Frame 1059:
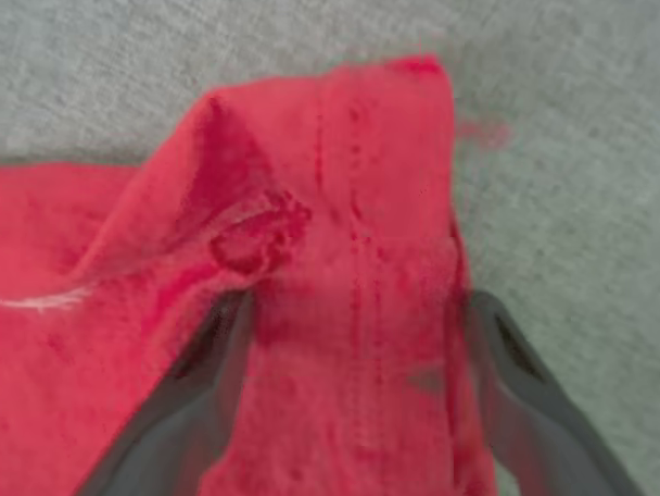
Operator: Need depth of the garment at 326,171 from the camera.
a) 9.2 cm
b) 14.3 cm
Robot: a
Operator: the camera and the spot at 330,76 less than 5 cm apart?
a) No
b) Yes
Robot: a
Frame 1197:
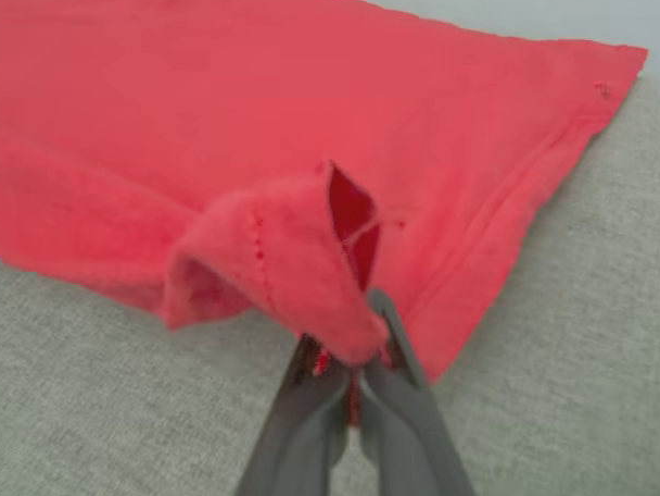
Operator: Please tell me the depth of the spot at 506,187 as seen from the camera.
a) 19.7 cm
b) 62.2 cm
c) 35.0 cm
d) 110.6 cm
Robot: a
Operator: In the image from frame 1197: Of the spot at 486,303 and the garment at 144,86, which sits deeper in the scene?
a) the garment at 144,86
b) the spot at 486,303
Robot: a
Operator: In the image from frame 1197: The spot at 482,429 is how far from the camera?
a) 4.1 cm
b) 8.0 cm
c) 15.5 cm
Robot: c
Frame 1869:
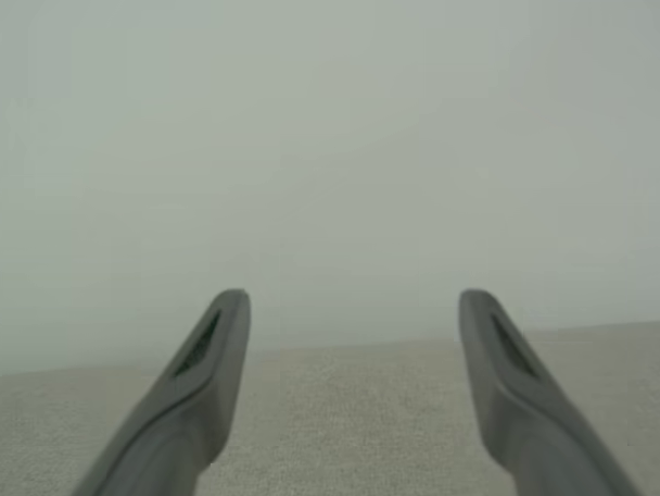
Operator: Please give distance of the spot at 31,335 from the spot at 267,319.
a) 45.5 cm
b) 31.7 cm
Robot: b
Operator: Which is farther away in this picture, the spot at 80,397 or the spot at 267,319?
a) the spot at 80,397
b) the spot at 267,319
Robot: b
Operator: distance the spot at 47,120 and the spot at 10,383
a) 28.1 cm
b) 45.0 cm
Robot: a
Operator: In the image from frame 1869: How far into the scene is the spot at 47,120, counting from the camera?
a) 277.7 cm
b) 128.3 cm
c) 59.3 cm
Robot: c
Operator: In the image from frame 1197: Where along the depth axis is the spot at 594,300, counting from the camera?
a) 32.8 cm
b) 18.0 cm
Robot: b
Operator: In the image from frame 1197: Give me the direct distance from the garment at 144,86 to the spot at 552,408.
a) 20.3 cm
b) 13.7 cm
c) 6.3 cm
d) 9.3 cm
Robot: a
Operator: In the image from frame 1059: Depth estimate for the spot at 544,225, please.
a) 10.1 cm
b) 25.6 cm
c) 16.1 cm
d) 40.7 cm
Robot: a
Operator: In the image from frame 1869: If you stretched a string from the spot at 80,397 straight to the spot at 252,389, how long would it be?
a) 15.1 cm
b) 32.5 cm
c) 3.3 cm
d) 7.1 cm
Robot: a
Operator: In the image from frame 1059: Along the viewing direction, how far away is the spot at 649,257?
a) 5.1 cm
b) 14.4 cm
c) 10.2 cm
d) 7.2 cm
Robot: c
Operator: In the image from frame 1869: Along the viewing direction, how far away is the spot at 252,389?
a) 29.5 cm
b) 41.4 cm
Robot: b
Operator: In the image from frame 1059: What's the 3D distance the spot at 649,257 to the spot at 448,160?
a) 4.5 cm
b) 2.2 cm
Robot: a
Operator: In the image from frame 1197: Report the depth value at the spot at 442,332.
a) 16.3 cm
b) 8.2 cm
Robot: a
